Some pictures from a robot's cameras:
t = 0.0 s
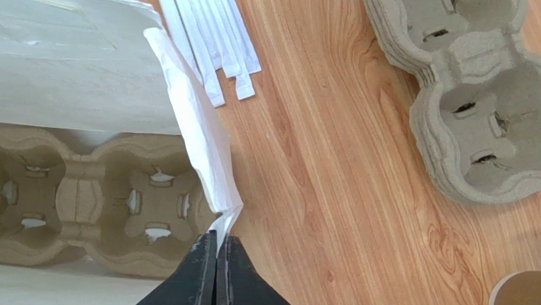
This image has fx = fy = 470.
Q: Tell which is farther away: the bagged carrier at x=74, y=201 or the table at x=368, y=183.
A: the table
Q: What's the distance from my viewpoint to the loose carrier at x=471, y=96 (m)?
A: 0.390 m
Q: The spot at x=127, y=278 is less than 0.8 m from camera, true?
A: yes
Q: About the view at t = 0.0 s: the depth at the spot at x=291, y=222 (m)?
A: 0.407 m
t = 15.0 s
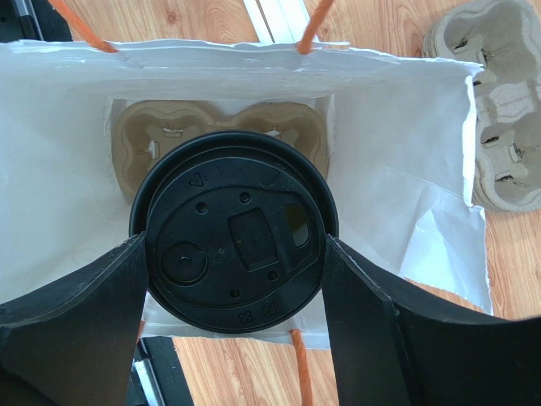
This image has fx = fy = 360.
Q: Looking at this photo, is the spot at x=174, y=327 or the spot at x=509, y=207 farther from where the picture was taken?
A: the spot at x=509, y=207
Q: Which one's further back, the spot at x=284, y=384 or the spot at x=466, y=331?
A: the spot at x=284, y=384
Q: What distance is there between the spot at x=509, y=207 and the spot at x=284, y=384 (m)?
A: 0.304 m
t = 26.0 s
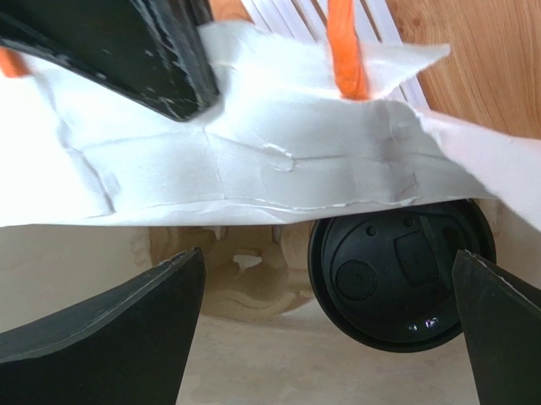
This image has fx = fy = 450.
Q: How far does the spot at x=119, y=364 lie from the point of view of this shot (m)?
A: 0.096 m
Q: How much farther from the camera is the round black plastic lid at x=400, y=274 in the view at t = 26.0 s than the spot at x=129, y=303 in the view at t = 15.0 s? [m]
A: 0.078 m
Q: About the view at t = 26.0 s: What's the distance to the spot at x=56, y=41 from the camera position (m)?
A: 0.086 m
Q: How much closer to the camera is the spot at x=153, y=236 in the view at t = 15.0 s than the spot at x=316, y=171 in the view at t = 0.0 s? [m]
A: 0.277 m
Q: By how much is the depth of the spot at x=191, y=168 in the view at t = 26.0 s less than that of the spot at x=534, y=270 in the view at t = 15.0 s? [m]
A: 0.346 m
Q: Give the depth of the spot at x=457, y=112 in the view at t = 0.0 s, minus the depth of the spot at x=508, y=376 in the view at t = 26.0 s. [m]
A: 0.304 m
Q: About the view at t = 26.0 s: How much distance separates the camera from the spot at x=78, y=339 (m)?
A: 0.082 m
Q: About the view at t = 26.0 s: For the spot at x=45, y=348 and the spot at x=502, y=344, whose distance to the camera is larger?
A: the spot at x=502, y=344
